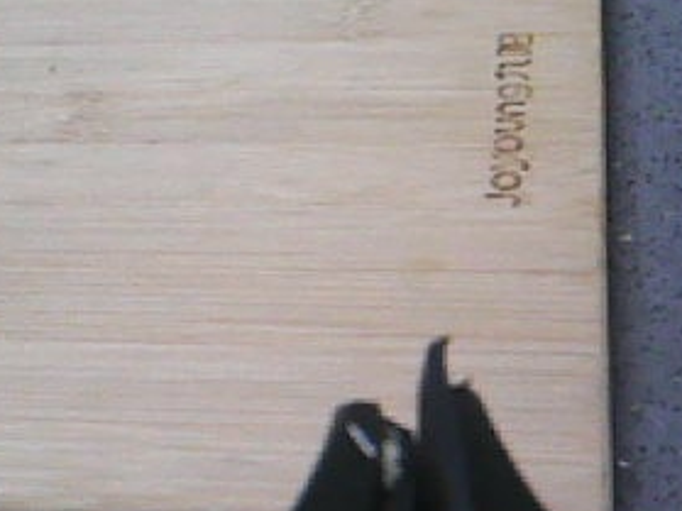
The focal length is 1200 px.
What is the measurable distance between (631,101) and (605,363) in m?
0.11

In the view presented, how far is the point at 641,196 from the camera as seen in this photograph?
0.31 meters

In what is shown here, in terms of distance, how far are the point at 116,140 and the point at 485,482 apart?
0.25m

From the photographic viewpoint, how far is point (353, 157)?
1.012ft

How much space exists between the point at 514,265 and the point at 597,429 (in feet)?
0.15

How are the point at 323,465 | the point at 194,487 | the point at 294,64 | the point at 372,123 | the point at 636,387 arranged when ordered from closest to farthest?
1. the point at 323,465
2. the point at 194,487
3. the point at 636,387
4. the point at 372,123
5. the point at 294,64

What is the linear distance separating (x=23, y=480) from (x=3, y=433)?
0.01 m

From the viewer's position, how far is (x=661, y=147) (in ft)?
1.05

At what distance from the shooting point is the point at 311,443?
250 millimetres

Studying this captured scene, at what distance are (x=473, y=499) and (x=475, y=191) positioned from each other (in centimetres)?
20.6

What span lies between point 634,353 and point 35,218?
0.15m

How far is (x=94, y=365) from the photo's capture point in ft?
0.90

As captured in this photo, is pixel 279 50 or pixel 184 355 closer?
pixel 184 355

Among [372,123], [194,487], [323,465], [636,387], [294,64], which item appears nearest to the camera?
[323,465]

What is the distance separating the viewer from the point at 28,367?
0.902 ft

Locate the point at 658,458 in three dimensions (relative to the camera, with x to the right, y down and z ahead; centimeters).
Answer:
(6.7, 4.2, 25.5)

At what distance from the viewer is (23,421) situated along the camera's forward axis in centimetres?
26.5

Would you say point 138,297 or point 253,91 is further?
point 253,91

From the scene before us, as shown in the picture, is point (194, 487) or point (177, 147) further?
point (177, 147)

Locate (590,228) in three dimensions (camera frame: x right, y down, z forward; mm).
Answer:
(58, -6, 280)

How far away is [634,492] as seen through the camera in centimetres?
25.0

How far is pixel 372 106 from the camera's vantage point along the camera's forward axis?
0.32 m

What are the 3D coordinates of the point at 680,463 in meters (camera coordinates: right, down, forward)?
(0.071, 0.043, 0.253)
